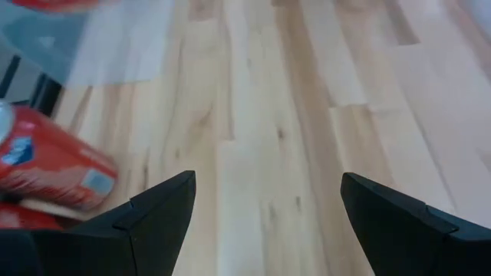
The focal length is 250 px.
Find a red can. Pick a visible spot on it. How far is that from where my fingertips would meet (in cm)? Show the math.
Where the fingertips would meet: at (270, 183), depth ≈ 11.0 cm
Red can: at (55, 171), depth ≈ 19.8 cm
Ahead = object depth − fingertip depth = 19.8 − 11.0 = 8.8 cm
Right of the fingertips ≈ -16.5 cm
Down from the fingertips ≈ 0.6 cm
Total distance = √(ahead² + right² + down²) = √(8.8² + (-16.5)² + 0.6²) = 18.7 cm
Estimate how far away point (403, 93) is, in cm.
28.3
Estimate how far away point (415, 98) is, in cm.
27.9
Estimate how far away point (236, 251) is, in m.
0.229
